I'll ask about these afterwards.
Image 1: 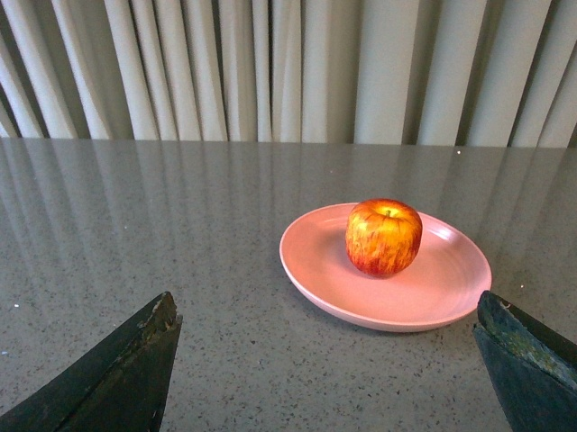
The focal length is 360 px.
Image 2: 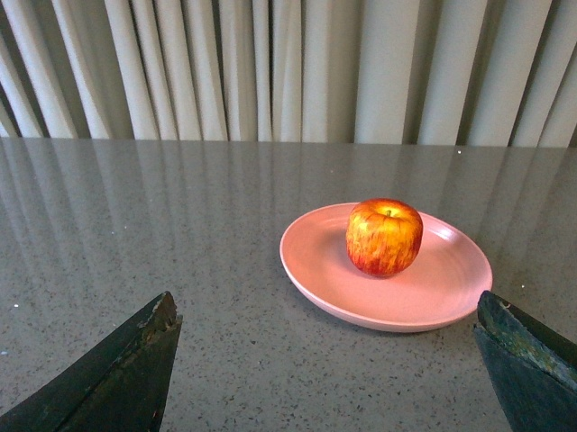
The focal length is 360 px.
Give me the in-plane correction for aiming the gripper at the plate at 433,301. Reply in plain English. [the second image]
11.8 cm to the right and 14.9 cm down, then it's aligned.

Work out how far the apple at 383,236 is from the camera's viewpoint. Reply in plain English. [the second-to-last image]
The apple at 383,236 sits about 30.8 cm away.

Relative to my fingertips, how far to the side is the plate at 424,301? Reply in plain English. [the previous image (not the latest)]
Just about 11.1 cm to the right.

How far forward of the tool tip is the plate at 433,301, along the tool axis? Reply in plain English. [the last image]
15.9 cm or so.

